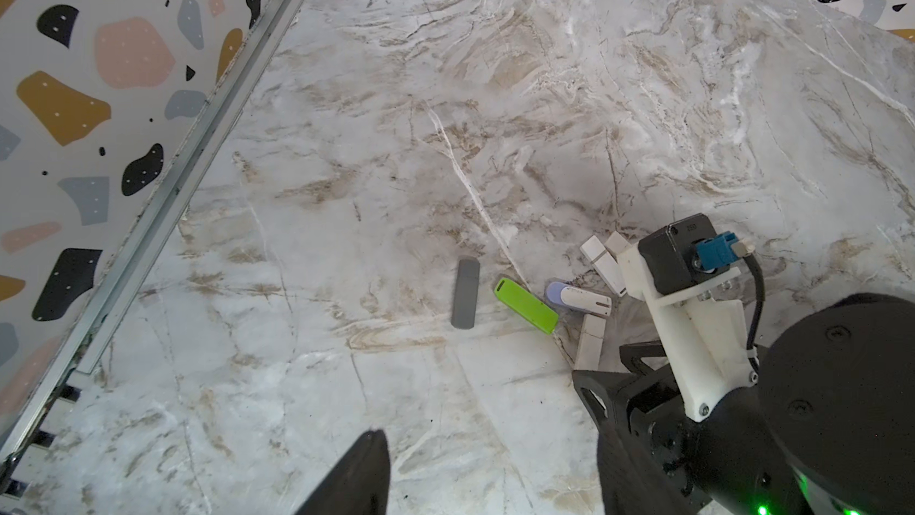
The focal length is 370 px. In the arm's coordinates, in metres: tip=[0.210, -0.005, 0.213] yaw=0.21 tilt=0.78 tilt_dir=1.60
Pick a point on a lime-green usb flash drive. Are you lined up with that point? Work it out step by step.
Lime-green usb flash drive: at (510, 292)
Going straight down, the gripper lands at: (450, 387)
Error right in the image ≈ 0.046 m
Error up in the image ≈ 0.069 m
Image right, in the arm's axes = (cos(yaw), sin(yaw)) = (cos(0.21), sin(0.21)) = (0.978, 0.208)
Image up, in the arm's axes = (-sin(yaw), cos(yaw)) = (-0.208, 0.978)
Move = error right · image right + error up · image up = 0.046 · (0.978, 0.208) + 0.069 · (-0.208, 0.978) = (0.031, 0.077) m
Target = tip + move = (0.210, -0.005) + (0.031, 0.077) = (0.241, 0.072) m
Distance to move = √(0.031² + 0.077²) = 0.083 m
Lined up (within 0.02 m)? 0.083 ≥ 0.02, so no
